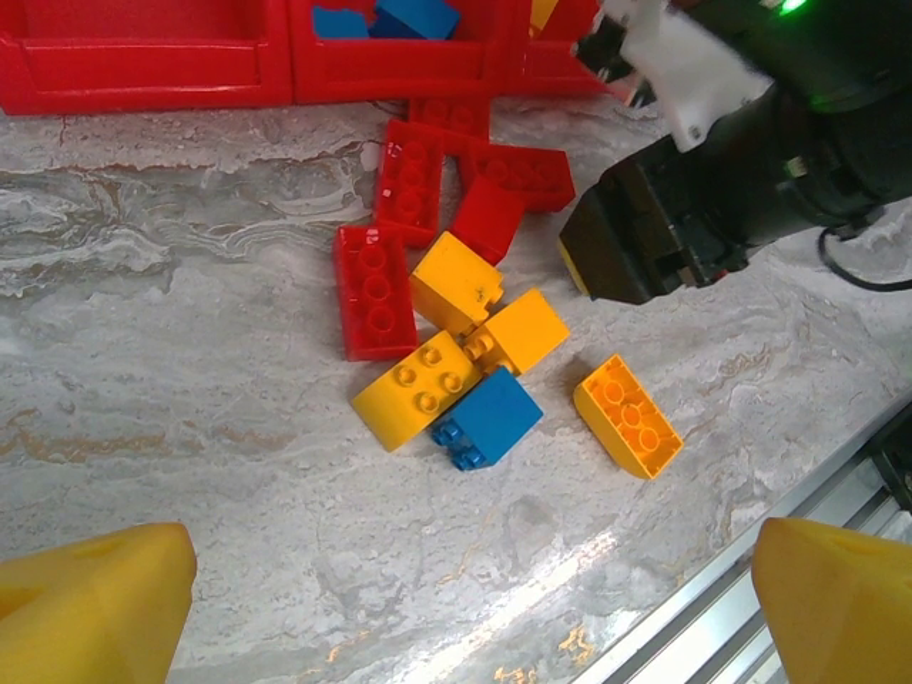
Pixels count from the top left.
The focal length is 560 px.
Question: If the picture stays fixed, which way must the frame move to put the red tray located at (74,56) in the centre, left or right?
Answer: left

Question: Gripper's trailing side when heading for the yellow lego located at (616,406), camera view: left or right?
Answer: left

